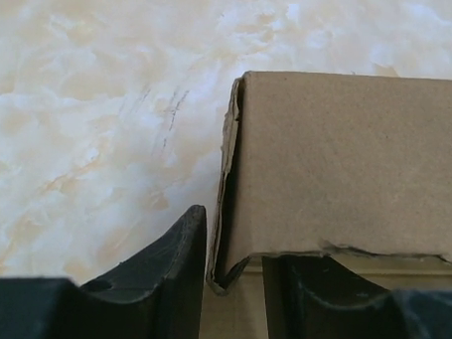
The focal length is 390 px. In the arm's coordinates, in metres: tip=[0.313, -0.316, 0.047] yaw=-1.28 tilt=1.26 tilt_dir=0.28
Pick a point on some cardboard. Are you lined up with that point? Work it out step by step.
Cardboard: at (396, 175)
Where the gripper would land if lowered vertically: (233, 213)
Offset right in the picture ≈ 0.035 m
Offset up in the picture ≈ -0.008 m, after correcting for the viewing angle (in raw pixels, the point is above the landing spot)
Picture right, in the arm's axes = (cos(yaw), sin(yaw)) = (cos(-1.28), sin(-1.28)) = (0.287, -0.958)
Picture up, in the arm's axes = (-sin(yaw), cos(yaw)) = (0.958, 0.287)
Move = offset right × picture right + offset up × picture up = 0.035 × (0.287, -0.958) + (-0.008) × (0.958, 0.287) = (0.002, -0.036) m
Target = tip + move = (0.313, -0.316) + (0.002, -0.036) = (0.315, -0.352) m
Distance to move = √(0.002² + (-0.036)²) = 0.036 m
Lined up (within 0.02 m)? 0.036 ≥ 0.02, so no
